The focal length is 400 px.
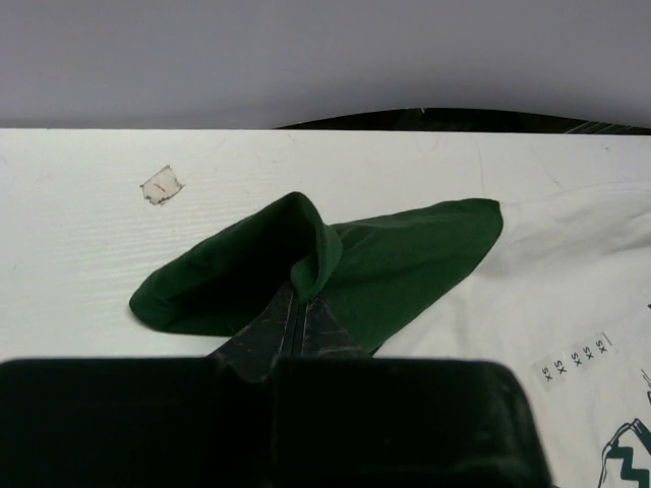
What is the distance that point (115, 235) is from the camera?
0.796 feet

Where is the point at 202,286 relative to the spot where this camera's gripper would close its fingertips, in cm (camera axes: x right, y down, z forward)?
(-5.5, 0.3, 6.0)

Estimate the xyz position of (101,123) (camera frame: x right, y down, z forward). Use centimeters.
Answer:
(-15.6, -9.0, 28.5)

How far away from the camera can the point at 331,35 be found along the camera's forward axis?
0.301 metres

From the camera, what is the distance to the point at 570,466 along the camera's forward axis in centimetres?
25.8

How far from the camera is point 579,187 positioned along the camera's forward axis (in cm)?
41.9

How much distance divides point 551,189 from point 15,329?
454 millimetres

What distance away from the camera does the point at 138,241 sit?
245 millimetres

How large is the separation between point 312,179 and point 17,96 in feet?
0.666

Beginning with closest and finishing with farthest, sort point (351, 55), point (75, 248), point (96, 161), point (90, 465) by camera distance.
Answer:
point (90, 465) < point (75, 248) < point (96, 161) < point (351, 55)

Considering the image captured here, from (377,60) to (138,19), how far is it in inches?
7.50

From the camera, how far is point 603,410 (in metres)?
0.289

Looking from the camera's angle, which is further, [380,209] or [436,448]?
[380,209]

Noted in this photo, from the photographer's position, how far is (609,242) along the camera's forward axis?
15.00 inches

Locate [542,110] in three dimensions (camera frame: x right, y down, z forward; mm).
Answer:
(282, -173, 496)

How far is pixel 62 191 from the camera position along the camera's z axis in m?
0.246

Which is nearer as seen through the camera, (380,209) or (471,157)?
(380,209)

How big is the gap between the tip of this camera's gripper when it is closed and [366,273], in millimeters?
68

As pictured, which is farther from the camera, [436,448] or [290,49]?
[290,49]

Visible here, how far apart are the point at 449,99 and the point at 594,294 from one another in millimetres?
237

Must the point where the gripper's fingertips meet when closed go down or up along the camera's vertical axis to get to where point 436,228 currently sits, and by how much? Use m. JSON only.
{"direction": "up", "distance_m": 0.029}

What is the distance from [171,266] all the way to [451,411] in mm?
209

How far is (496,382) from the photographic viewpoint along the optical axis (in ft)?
0.109

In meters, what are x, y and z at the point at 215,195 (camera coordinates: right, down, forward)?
(-0.072, -0.036, 0.278)

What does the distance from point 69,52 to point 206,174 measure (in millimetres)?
109

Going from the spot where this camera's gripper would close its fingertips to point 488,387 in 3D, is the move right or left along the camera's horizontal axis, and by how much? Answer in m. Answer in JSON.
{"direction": "right", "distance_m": 0.020}

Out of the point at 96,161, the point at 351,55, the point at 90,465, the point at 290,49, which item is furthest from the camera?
the point at 351,55
